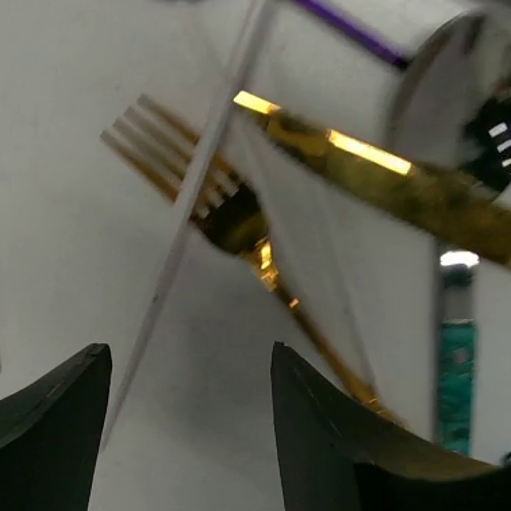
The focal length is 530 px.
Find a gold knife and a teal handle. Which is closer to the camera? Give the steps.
Gold knife: at (435, 198), depth ≈ 17.5 cm
Teal handle: at (457, 353), depth ≈ 19.7 cm
Comparison: 17.5 < 19.7
Closer to the camera: gold knife
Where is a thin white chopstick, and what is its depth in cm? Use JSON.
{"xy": [244, 49], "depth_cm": 17.5}
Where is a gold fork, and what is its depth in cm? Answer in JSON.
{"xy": [229, 216], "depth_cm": 19.9}
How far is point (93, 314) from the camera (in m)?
0.23
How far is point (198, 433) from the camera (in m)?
0.24
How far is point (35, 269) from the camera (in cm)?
22.7
